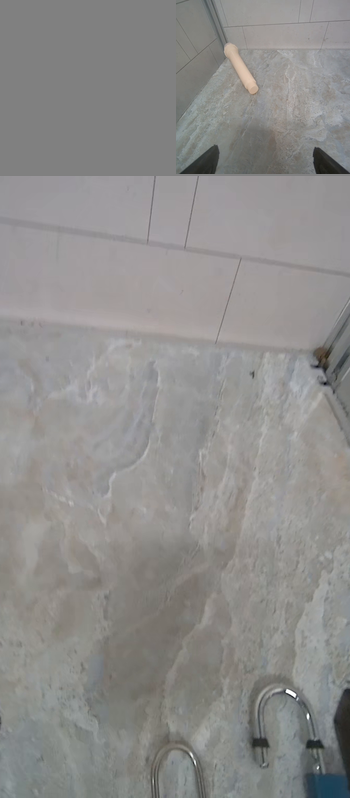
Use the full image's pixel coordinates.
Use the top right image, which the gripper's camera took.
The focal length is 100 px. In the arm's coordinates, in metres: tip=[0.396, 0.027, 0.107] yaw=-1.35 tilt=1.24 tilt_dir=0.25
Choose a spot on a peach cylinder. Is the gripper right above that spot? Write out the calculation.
Peach cylinder: at (241, 68)
Going straight down, the gripper lands at: (270, 170)
Offset right in the image: about -0.072 m
Offset up in the image: about 0.221 m
Image right, in the arm's axes = (cos(yaw), sin(yaw)) = (cos(-1.35), sin(-1.35)) = (0.219, -0.976)
Image up, in the arm's axes = (-sin(yaw), cos(yaw)) = (0.976, 0.219)
Move = offset right * image right + offset up * image up = -0.072 * (0.219, -0.976) + 0.221 * (0.976, 0.219) = (0.200, 0.119) m
New position = tip + move = (0.396, 0.027) + (0.200, 0.119) = (0.596, 0.146) m
Length of the move = sqrt(0.200^2 + 0.119^2) = 0.233 m
Lined up (within 0.02 m)? 0.233 >= 0.02, so no
